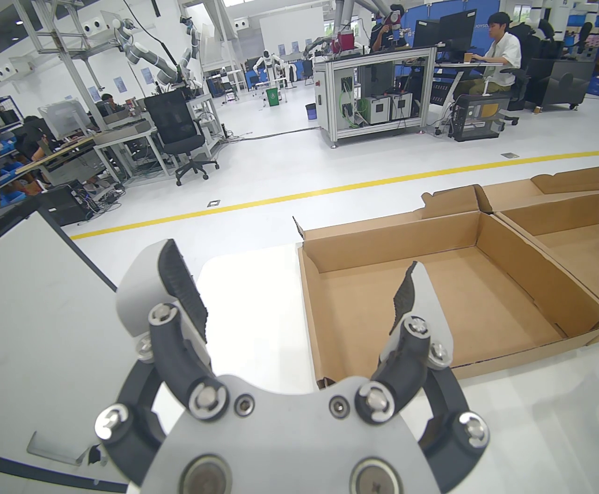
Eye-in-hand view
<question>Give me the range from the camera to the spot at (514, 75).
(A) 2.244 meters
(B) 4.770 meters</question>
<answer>(A) 2.244 meters</answer>
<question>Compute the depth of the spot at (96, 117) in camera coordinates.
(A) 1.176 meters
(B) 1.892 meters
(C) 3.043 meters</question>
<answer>(C) 3.043 meters</answer>
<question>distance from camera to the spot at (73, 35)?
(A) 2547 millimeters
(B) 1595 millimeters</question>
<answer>(A) 2547 millimeters</answer>
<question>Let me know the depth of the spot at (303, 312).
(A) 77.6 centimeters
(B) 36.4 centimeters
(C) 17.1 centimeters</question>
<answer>(B) 36.4 centimeters</answer>
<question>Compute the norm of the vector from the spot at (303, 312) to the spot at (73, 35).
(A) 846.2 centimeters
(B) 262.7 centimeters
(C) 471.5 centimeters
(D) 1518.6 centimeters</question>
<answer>(C) 471.5 centimeters</answer>
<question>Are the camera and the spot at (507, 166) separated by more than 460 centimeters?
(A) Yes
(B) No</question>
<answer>(B) No</answer>
